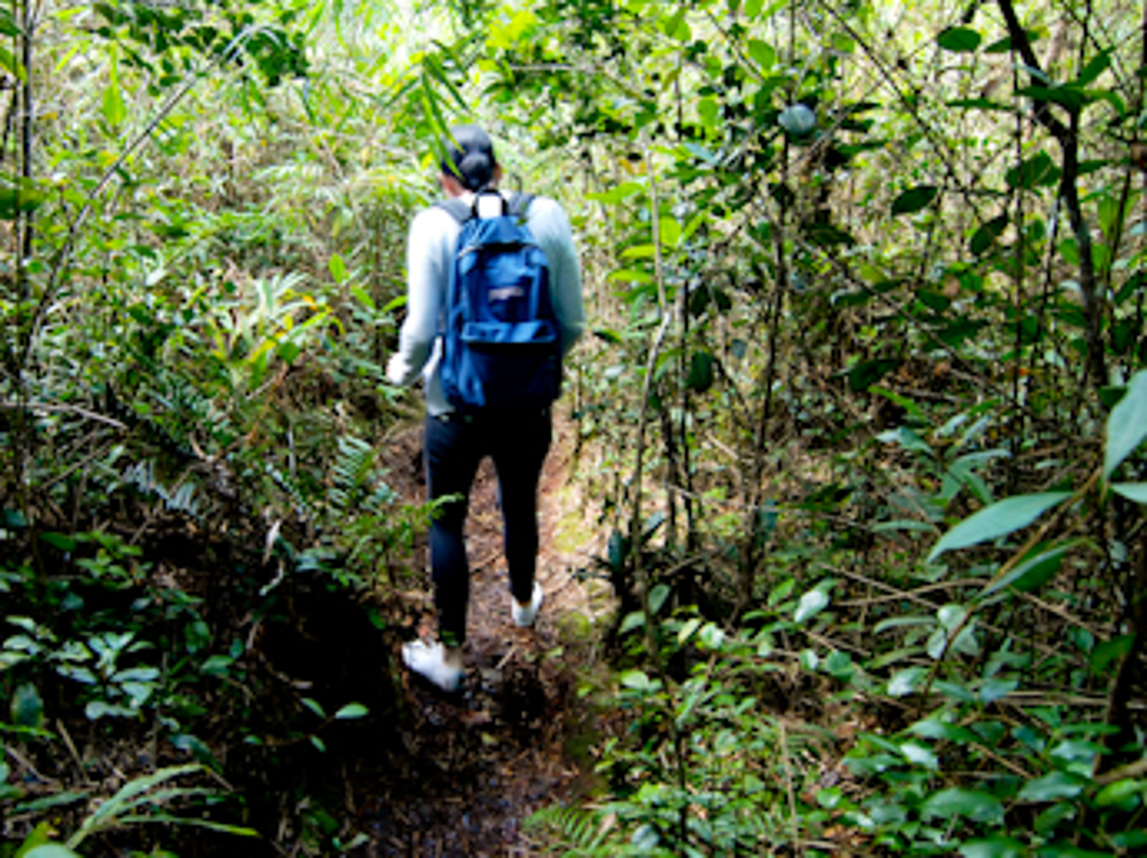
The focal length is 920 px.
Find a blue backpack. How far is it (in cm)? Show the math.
Pixel: (500, 314)
Opposite edges: (493, 194), (503, 407)
Size in the image = sqrt((503 - 493)^2 + (407 - 194)^2) = 213 px
Actual size: about 60.6 cm
Distance from the camera = focal length * actual size / size in the image = 920 * 60.6 / 213 = 261.7 cm
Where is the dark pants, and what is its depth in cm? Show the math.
Pixel: (513, 493)
Opposite edges: (457, 643), (500, 414)
Size in the image = sqrt((500 - 457)^2 + (643 - 414)^2) = 233 px
Actual size: about 70.7 cm
Distance from the camera = focal length * actual size / size in the image = 920 * 70.7 / 233 = 279.2 cm
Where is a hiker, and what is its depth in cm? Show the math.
Pixel: (487, 377)
Opposite edges: (460, 683), (487, 131)
Size in the image = sqrt((487 - 460)^2 + (683 - 131)^2) = 553 px
Actual size: about 162.8 cm
Distance from the camera = focal length * actual size / size in the image = 920 * 162.8 / 553 = 270.8 cm
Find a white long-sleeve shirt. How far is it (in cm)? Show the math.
Pixel: (437, 287)
Opposite edges: (400, 330), (570, 234)
Size in the image = sqrt((570 - 400)^2 + (330 - 234)^2) = 195 px
Actual size: about 57.8 cm
Distance from the camera = focal length * actual size / size in the image = 920 * 57.8 / 195 = 272.7 cm
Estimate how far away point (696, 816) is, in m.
1.80
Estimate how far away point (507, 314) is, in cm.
260.0
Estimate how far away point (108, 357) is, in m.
2.25
